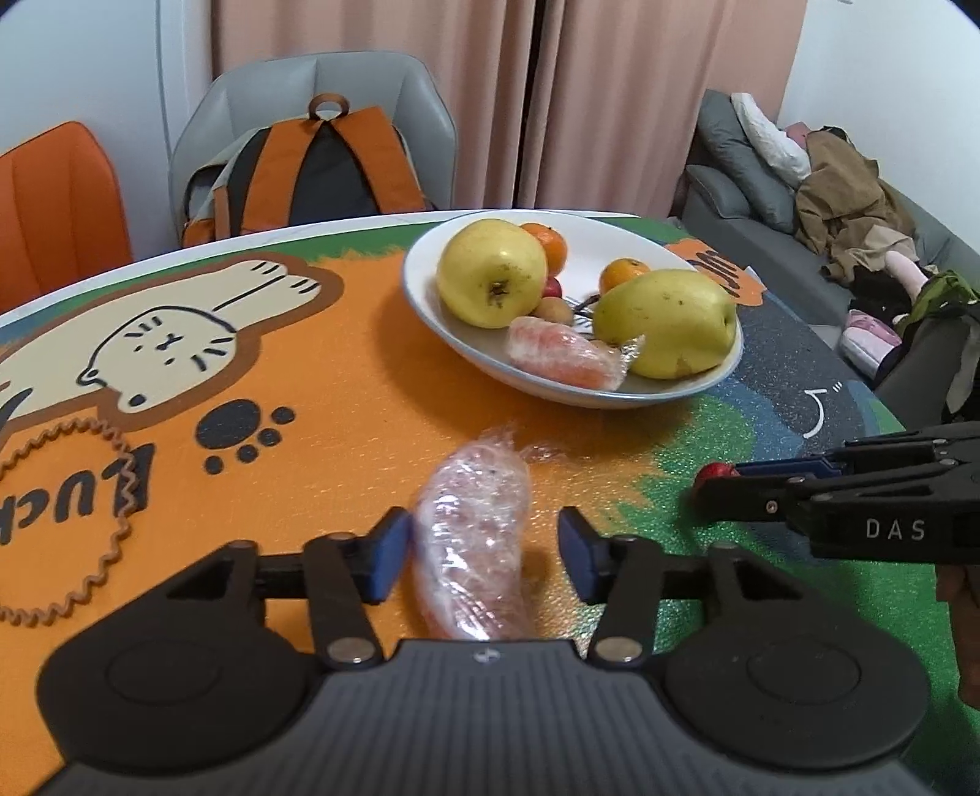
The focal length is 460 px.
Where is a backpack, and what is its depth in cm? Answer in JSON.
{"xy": [311, 169], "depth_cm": 54.1}
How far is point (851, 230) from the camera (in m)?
1.34
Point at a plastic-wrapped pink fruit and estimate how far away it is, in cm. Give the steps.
Position in the image: (546, 349)
Edges: (557, 381), (573, 330)
Span in pixels = √((573 − 557)² + (381 − 330)²) = 53 px
True span ≈ 2.3 cm
Distance from the camera = focal length × true span / span in pixels = 460 × 2.3 / 53 = 20.0 cm
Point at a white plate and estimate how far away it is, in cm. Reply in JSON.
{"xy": [597, 244], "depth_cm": 32.6}
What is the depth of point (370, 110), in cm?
56.8
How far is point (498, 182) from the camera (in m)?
1.47
